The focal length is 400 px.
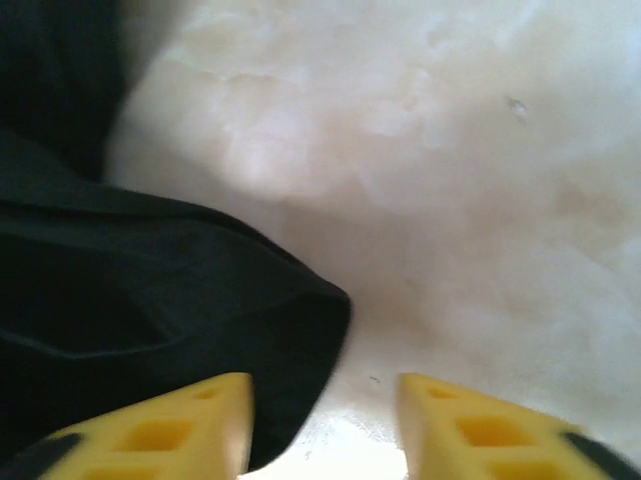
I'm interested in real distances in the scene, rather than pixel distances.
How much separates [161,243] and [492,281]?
0.349 feet

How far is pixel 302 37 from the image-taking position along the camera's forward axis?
0.457 ft

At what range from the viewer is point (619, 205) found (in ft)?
0.38

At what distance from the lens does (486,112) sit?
0.12m

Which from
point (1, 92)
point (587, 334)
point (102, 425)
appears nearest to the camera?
point (102, 425)

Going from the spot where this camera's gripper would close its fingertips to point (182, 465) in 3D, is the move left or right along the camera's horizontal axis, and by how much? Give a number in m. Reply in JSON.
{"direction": "left", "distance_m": 0.020}

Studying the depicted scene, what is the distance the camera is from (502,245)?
0.401 feet

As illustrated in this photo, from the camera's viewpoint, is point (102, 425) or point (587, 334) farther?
point (587, 334)

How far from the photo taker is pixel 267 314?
0.13 meters

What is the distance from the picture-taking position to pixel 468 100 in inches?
4.97

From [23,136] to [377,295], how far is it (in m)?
0.14

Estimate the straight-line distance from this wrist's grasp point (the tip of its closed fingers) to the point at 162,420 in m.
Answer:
0.04

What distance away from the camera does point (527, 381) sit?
119 mm

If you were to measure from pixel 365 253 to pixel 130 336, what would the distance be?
80 mm

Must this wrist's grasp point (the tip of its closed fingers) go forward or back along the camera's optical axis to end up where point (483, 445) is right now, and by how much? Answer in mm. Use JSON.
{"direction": "back", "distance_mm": 21}

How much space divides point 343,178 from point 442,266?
0.04 m

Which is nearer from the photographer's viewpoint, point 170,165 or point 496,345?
point 496,345

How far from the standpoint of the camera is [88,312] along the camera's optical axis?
123mm

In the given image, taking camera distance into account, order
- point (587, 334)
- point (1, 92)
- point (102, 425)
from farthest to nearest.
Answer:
point (1, 92)
point (587, 334)
point (102, 425)

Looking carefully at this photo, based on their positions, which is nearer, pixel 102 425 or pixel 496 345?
pixel 102 425

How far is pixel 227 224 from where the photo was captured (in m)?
0.14

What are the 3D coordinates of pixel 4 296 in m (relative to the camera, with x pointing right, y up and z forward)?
(-0.095, -0.016, 0.117)

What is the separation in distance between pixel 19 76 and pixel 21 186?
0.05m

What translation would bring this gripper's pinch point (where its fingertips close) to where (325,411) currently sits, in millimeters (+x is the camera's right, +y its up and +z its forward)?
(1, -21, 39)

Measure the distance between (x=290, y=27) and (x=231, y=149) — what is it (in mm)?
49

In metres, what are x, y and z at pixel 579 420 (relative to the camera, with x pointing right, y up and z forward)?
(0.077, -0.052, 0.116)

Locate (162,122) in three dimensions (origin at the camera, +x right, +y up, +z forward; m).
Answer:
(-0.061, 0.047, 0.151)
